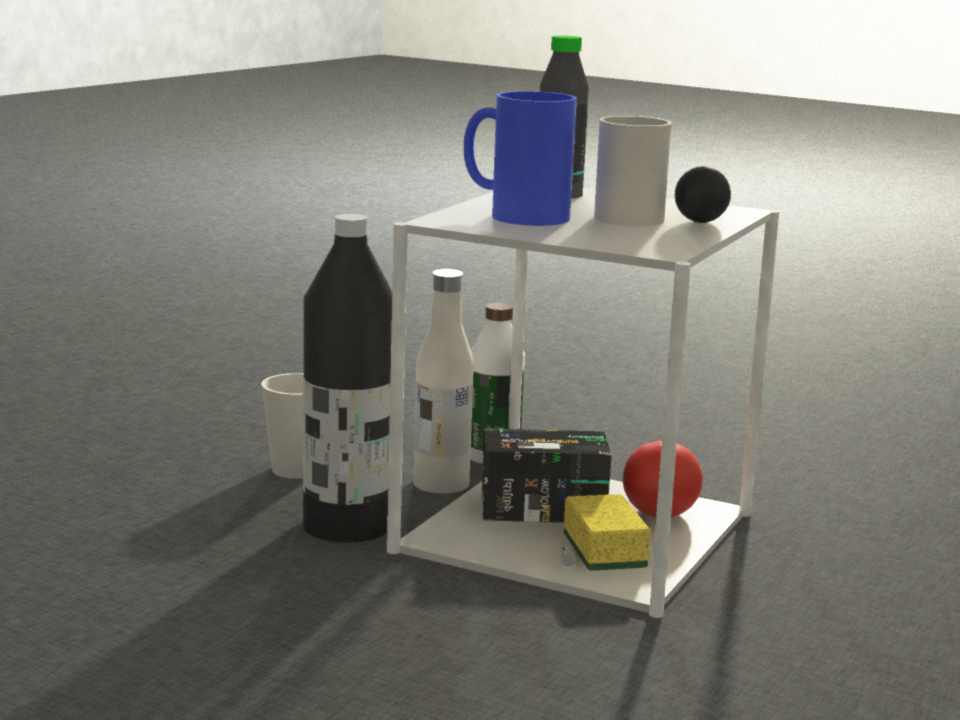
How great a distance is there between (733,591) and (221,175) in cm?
217.9

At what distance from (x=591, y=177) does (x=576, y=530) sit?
2.118 m

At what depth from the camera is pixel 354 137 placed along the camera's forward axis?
12.889ft

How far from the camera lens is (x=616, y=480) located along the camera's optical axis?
1670mm

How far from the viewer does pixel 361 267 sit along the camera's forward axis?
56.20 inches

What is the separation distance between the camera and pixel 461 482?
1621 mm

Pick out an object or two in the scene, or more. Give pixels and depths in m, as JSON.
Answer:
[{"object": "box", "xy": [541, 472], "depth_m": 1.515}, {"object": "ball", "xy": [702, 194], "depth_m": 1.399}]

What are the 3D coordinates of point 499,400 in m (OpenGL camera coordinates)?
(0.021, -0.044, -1.680)

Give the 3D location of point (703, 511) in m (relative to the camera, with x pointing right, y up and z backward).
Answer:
(0.229, -0.155, -1.573)

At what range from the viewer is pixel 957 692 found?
1243 mm

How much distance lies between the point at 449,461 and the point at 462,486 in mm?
36

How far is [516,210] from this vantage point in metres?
1.388

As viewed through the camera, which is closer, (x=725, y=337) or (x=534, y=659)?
(x=534, y=659)

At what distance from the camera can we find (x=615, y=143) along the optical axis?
138.8 centimetres

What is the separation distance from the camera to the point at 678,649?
1.297 m

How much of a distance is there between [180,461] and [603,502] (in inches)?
19.19

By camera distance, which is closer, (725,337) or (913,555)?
(913,555)

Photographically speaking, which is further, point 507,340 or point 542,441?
point 507,340
